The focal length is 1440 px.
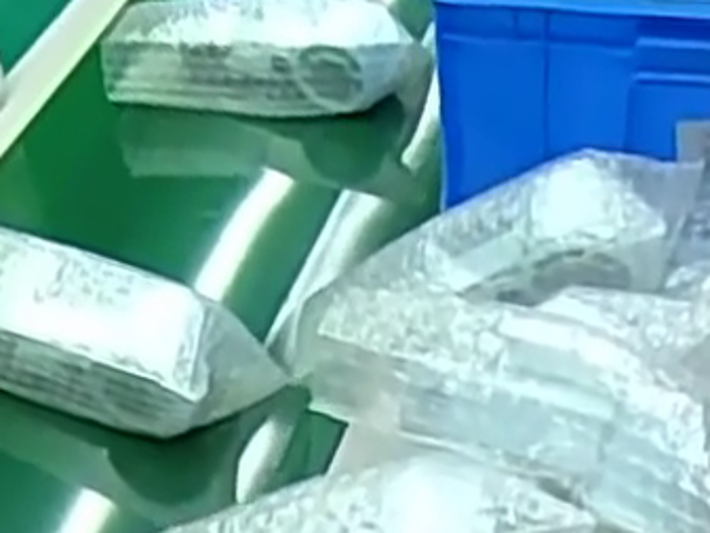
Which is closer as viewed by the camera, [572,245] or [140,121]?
[572,245]

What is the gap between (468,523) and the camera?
0.570 metres

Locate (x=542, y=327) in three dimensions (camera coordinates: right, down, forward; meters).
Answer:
(0.076, 0.025, 0.589)

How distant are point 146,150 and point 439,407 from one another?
47.4cm

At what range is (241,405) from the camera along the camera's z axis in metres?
0.780

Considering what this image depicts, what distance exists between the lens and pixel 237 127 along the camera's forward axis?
98.3cm

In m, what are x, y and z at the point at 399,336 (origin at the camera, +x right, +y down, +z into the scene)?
(0.018, 0.029, 0.597)

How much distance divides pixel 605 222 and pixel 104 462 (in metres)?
0.326

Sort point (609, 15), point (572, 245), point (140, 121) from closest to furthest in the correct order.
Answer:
1. point (572, 245)
2. point (609, 15)
3. point (140, 121)

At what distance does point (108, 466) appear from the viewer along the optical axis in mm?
815

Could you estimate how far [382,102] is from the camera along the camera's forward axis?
3.152ft

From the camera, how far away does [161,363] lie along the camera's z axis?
723mm

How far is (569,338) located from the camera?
0.587 meters

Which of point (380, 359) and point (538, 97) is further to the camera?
point (538, 97)

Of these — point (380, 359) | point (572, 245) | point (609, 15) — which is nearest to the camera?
point (380, 359)

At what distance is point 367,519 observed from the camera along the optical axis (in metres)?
0.585

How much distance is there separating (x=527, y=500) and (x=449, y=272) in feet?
0.589

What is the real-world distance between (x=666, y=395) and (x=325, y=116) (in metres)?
0.448

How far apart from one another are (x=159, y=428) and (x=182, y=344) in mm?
57

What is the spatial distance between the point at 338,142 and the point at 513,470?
422mm

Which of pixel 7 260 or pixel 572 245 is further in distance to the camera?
pixel 7 260

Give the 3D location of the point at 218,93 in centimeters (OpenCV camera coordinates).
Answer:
(-9.2, -11.6, 96.8)

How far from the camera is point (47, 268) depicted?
776 millimetres
